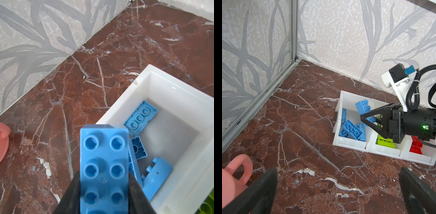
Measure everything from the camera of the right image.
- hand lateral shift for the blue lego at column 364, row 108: 2.9 in to the right
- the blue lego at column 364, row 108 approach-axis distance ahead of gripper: 8.7 in
